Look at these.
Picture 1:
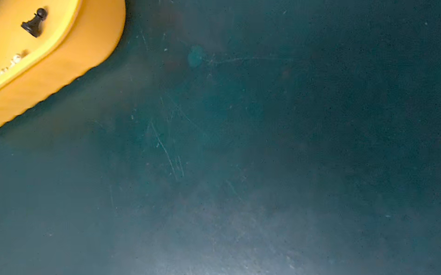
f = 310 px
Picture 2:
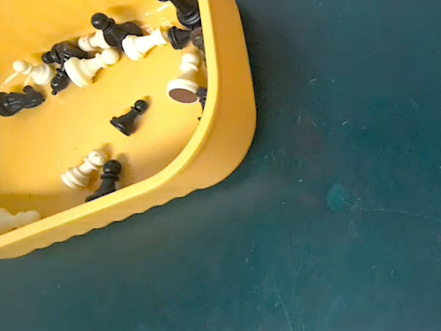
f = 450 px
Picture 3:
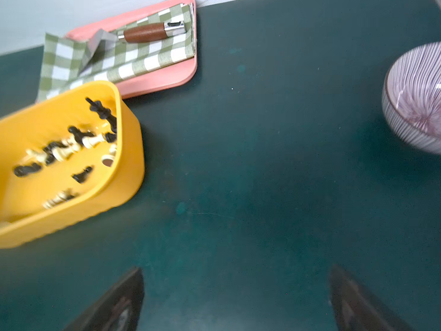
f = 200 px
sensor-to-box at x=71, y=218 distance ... 259 mm
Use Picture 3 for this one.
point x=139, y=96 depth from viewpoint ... 364 mm
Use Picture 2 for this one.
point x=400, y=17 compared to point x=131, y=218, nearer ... point x=400, y=17
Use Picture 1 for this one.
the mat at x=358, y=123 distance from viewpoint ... 202 mm
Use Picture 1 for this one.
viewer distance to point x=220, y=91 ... 229 mm
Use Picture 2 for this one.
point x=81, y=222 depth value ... 318 mm
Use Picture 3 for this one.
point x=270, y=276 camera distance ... 207 mm
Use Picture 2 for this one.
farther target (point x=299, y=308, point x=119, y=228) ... point x=119, y=228
